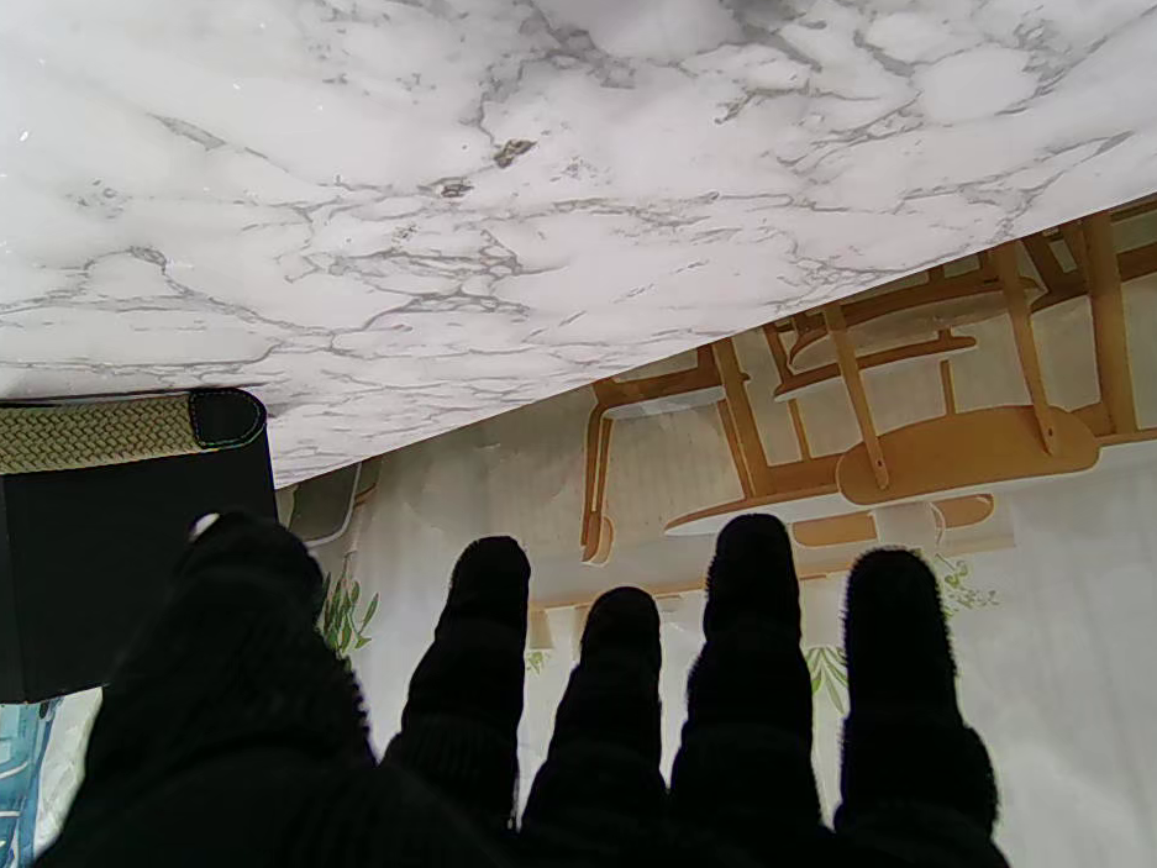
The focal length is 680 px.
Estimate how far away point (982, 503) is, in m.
0.51
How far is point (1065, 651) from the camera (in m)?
0.47
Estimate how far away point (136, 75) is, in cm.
14.0
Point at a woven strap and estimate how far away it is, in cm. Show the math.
Location: (90, 434)
Endpoints: (34, 407), (37, 471)
Size in pixels = √((37 - 34)² + (471 - 407)²) = 64 px
Actual size ≈ 3.1 cm
Distance from the camera = focal length · actual size / size in pixels = 680 · 3.1 / 64 = 32.9 cm
